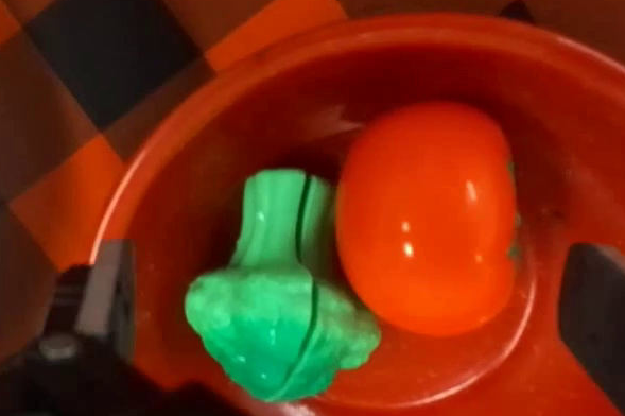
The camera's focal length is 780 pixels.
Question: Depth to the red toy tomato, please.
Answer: ~186 millimeters.

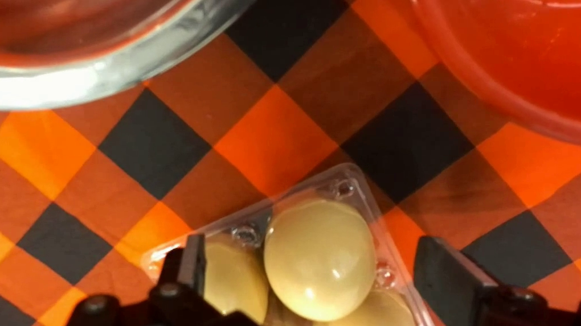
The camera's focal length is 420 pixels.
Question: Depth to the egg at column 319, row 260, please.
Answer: ~152 millimeters.

